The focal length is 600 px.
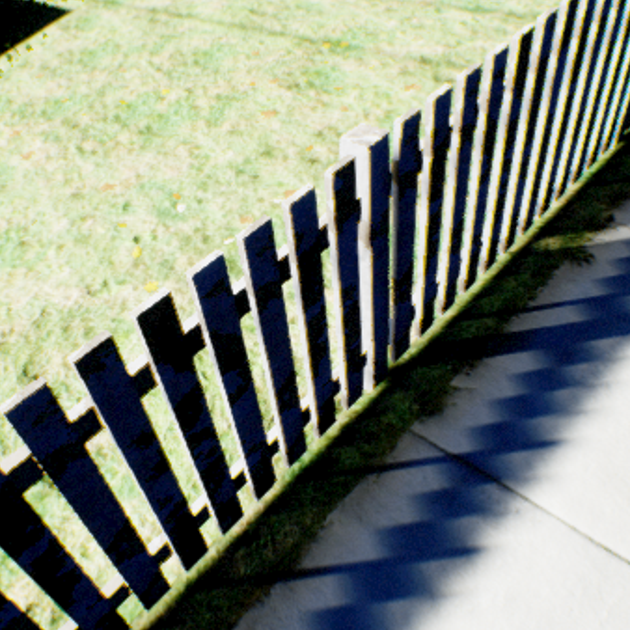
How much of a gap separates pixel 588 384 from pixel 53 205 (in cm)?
372

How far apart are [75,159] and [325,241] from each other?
3.62 m

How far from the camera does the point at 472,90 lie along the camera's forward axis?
2345mm

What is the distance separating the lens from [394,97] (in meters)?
5.01

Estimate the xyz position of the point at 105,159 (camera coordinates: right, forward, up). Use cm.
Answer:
(-176, 478, 130)

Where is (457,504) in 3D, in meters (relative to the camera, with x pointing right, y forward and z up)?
(0.53, 2.37, -0.72)

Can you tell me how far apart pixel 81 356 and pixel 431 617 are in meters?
1.49

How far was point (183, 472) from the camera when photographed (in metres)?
2.64

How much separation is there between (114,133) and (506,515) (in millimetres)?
4402

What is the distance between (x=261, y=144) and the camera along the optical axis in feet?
15.4

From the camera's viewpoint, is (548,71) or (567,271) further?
(567,271)

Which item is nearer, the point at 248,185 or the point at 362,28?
the point at 248,185

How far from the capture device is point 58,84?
6047 mm

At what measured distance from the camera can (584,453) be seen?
8.20ft

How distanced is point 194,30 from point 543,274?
209 inches

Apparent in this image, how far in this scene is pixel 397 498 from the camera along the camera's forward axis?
2.40 metres

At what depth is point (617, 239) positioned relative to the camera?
11.1 ft

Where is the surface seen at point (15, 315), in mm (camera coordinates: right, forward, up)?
(-1859, 3477, -6)

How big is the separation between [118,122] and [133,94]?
1.89 ft

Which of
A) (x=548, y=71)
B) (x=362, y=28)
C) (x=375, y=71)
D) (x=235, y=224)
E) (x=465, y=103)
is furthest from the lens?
(x=362, y=28)

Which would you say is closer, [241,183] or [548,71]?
[548,71]

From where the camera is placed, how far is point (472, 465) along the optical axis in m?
2.49

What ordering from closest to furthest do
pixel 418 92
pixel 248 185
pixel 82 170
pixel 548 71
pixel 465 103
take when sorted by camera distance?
pixel 465 103, pixel 548 71, pixel 248 185, pixel 82 170, pixel 418 92
